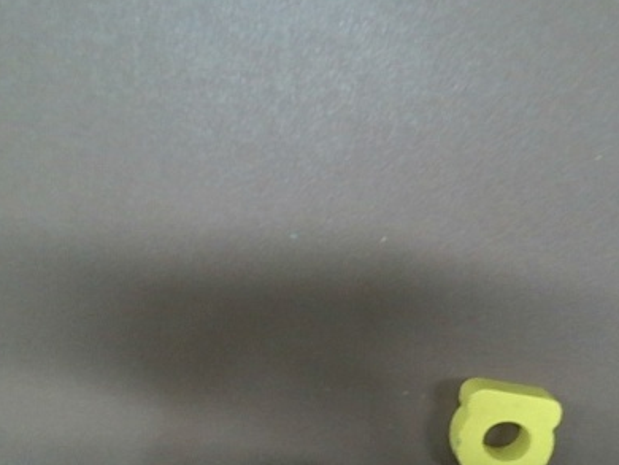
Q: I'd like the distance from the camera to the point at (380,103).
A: Roughly 14.3 centimeters
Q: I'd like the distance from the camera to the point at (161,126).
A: Roughly 14.2 centimeters
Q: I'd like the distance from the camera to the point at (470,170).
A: Roughly 14.5 centimeters
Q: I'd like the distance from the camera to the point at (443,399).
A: Roughly 15.0 centimeters
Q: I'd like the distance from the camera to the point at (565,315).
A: Roughly 14.9 centimeters
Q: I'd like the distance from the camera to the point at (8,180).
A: Roughly 14.2 centimeters
